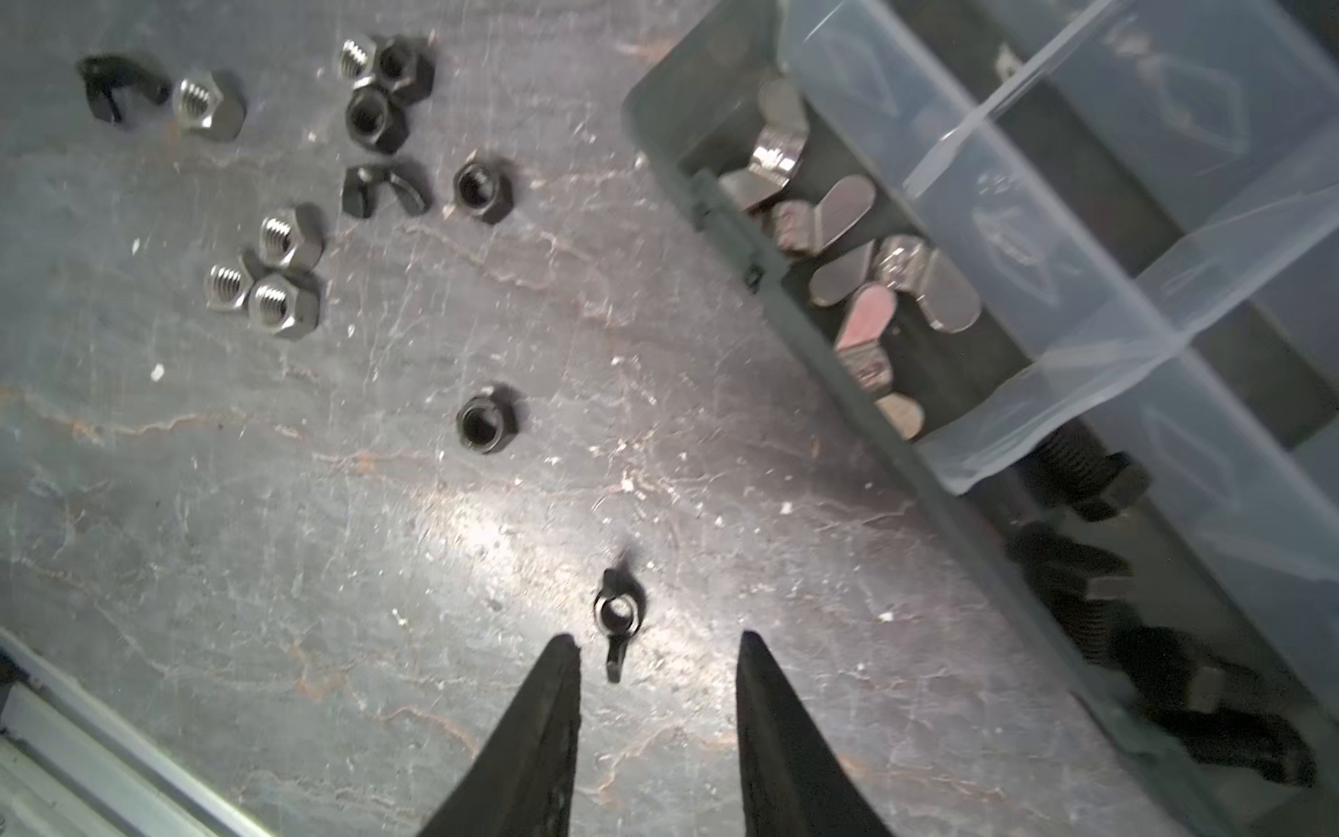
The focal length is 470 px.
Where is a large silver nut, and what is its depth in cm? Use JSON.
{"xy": [290, 239], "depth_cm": 21.2}
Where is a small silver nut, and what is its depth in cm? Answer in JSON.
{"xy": [206, 106], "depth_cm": 21.9}
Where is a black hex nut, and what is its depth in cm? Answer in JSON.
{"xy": [402, 71], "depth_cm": 20.7}
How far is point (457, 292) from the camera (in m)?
0.205
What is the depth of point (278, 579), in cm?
21.8
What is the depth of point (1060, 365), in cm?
14.8
